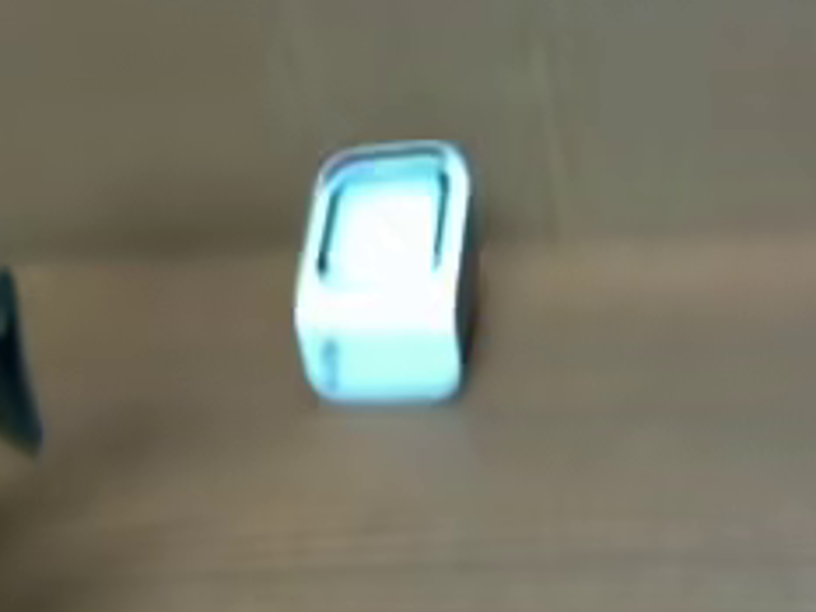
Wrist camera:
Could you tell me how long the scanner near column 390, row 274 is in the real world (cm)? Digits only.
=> 15.4
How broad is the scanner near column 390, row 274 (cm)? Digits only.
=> 9.7
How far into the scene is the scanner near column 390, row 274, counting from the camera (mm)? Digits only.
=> 618
